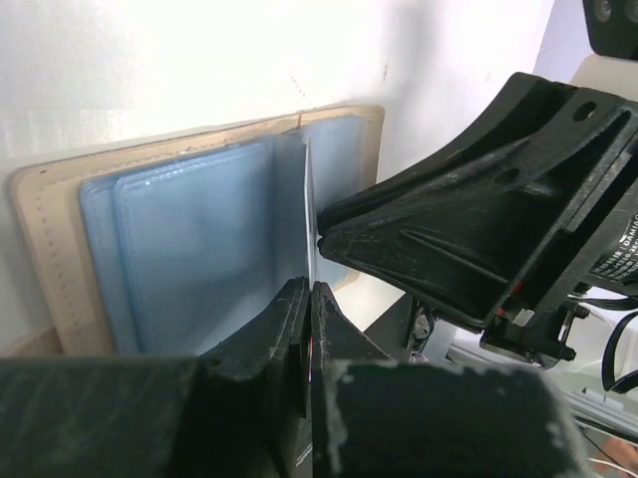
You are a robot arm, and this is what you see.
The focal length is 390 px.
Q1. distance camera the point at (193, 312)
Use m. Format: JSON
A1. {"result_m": 0.136}

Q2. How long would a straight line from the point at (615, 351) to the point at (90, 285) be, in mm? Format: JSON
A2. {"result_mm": 447}

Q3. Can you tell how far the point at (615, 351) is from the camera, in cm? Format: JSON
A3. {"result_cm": 37.2}

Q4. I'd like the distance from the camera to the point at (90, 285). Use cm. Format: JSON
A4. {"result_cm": 10.2}

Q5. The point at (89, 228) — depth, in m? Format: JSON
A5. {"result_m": 0.097}

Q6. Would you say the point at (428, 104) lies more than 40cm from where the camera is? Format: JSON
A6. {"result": false}

